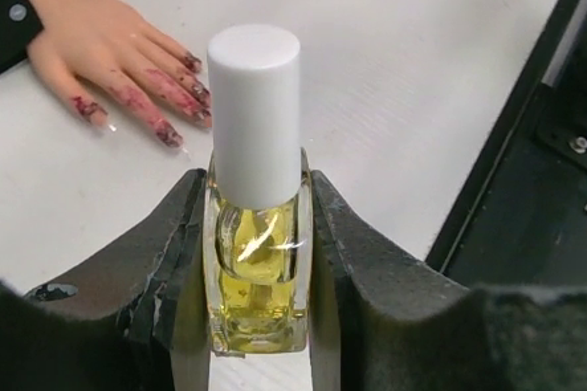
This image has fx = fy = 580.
Operator: Would the polish bottle seen at (257, 239) make it through a 9mm-wide passage?
A. No B. Yes
Robot: A. No
Operator: Set the gripper width for the white cap seen at (253, 49): how wide is it in mm?
Robot: 15mm
Operator: I'm wondering how far the polish bottle seen at (257, 239) is from the white cap seen at (253, 49).
A. 5mm B. 19mm C. 37mm D. 10mm
Robot: C. 37mm
